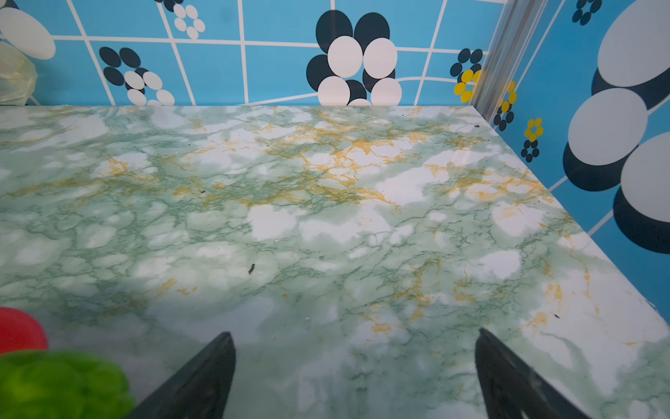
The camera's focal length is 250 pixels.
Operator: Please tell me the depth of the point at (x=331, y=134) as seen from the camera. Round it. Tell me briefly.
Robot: Roughly 33 cm.
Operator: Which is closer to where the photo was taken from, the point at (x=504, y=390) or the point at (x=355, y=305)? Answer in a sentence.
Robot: It's the point at (x=504, y=390).
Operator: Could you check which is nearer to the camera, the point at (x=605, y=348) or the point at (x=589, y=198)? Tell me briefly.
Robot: Closer: the point at (x=605, y=348)
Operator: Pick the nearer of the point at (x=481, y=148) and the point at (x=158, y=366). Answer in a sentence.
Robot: The nearer one is the point at (x=158, y=366).
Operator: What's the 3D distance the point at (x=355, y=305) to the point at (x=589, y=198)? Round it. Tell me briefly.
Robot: Close to 31 cm.
